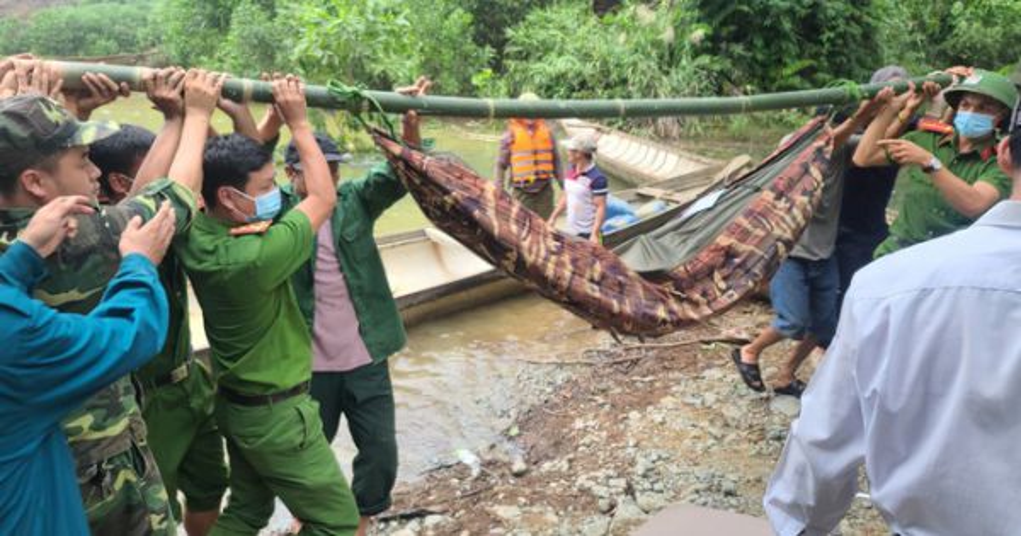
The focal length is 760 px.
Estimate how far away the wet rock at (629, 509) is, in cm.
300.3
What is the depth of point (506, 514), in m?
3.121
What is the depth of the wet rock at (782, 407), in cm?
373.7
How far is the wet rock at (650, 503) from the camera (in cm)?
307.2
